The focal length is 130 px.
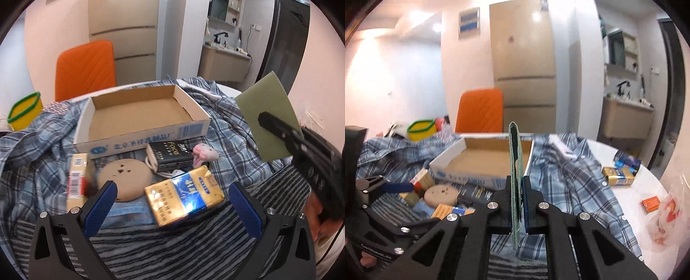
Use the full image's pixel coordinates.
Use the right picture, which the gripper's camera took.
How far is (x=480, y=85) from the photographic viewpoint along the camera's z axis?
5.008ft

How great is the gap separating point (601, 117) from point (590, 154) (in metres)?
1.01

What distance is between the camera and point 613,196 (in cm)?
21.2

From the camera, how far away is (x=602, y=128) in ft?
4.02

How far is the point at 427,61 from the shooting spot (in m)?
2.21

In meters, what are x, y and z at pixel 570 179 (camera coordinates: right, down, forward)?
(0.119, 0.076, 0.275)

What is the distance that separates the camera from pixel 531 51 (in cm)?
86.1

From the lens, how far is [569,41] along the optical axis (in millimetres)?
1072

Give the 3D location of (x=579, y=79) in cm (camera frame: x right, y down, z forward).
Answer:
(58.4, -62.2, 103.3)

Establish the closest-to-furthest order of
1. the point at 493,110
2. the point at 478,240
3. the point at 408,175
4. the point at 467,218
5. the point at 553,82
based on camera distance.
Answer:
1. the point at 478,240
2. the point at 467,218
3. the point at 408,175
4. the point at 493,110
5. the point at 553,82

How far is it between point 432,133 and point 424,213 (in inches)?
15.93

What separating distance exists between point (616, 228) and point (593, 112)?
1.21m

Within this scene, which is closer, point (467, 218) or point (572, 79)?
point (467, 218)

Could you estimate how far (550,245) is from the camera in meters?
0.05

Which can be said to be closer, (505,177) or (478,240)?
(478,240)

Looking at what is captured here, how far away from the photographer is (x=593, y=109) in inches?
42.65

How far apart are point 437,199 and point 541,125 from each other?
1061 millimetres
